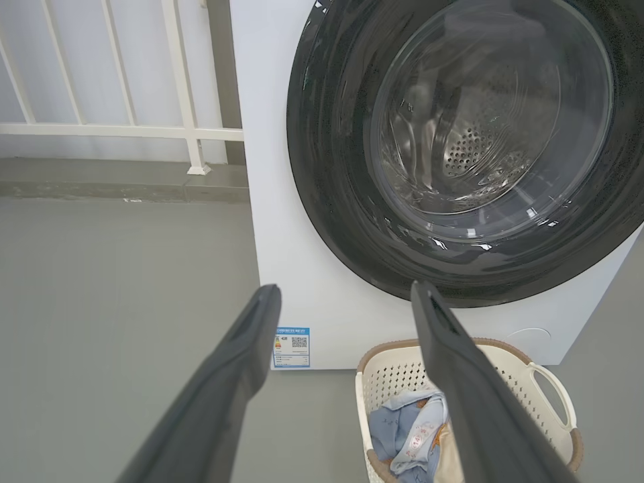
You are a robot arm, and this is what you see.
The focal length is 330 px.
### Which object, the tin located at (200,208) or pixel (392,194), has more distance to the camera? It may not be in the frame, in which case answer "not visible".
not visible

### How far would I have to move to get from pixel (21,122) to pixel (148,143) in a straight line?
around 0.360m

### Locate a white railing and estimate the distance from the camera (m). It may not be in the frame, in which case answer "not visible".
(62,127), 1.061m

